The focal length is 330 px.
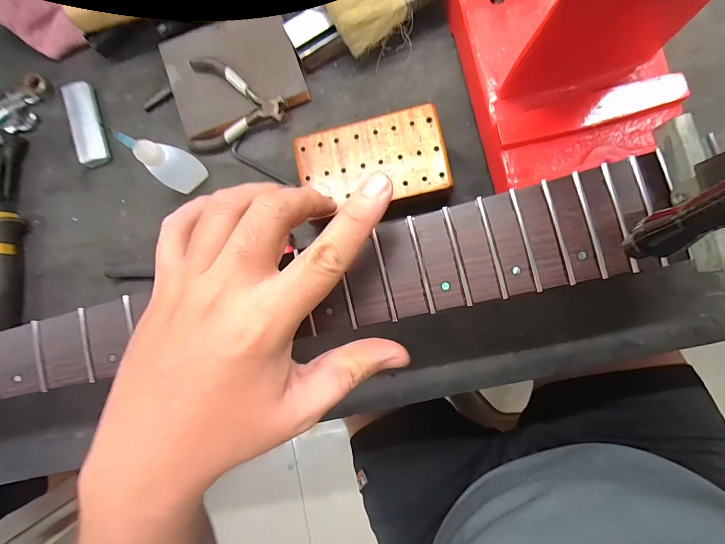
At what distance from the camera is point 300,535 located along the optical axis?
3.360 ft

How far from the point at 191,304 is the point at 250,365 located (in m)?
0.042

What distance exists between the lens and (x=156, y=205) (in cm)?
31.4

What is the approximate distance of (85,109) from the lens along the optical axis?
1.056ft

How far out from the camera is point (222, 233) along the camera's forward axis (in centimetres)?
16.0

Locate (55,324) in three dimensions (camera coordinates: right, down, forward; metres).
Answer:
(-0.230, 0.040, 0.246)

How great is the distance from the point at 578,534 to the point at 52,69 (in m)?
0.640

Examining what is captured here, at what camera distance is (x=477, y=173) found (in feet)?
0.925

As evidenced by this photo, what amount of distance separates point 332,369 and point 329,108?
0.241 metres

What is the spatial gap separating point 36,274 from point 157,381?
12.02 inches

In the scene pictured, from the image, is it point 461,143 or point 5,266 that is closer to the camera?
point 461,143

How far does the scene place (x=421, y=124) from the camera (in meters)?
0.265

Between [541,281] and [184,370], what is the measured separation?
19.0 centimetres

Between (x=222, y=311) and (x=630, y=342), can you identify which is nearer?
(x=222, y=311)

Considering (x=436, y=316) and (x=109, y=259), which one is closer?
(x=436, y=316)

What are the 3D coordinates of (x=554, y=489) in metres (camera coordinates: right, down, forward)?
(0.181, 0.204, 0.307)

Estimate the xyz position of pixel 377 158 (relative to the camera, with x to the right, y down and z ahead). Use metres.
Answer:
(0.012, -0.093, 0.268)

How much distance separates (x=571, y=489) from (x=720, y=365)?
1.133 m

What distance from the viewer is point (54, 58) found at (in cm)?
33.6

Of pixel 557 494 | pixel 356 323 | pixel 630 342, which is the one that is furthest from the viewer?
pixel 557 494

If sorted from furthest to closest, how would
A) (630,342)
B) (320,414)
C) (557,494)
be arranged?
(557,494) → (630,342) → (320,414)

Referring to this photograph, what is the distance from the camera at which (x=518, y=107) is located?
244mm

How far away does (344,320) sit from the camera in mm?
196
